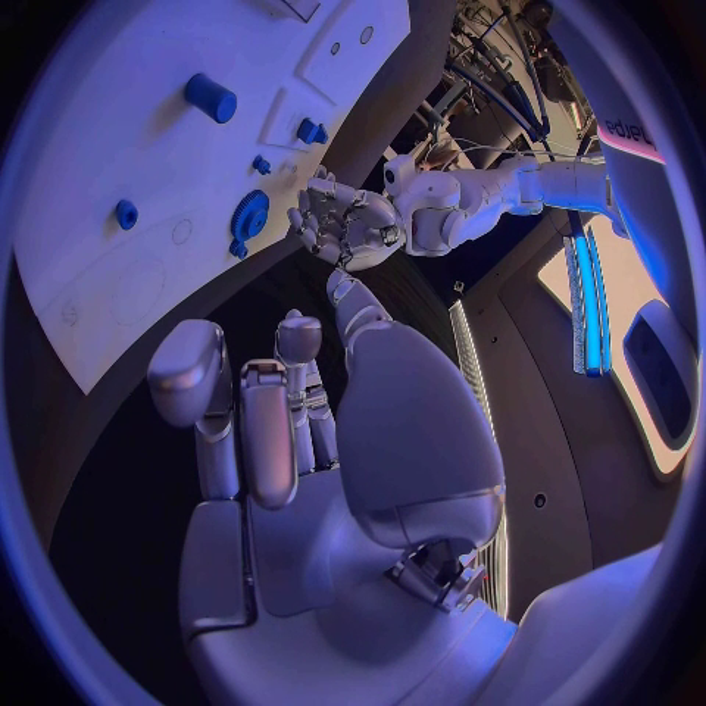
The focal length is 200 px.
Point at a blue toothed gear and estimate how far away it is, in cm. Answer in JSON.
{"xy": [250, 214], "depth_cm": 20.9}
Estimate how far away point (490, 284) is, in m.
2.52
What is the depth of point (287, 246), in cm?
45.3
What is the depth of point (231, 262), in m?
0.26
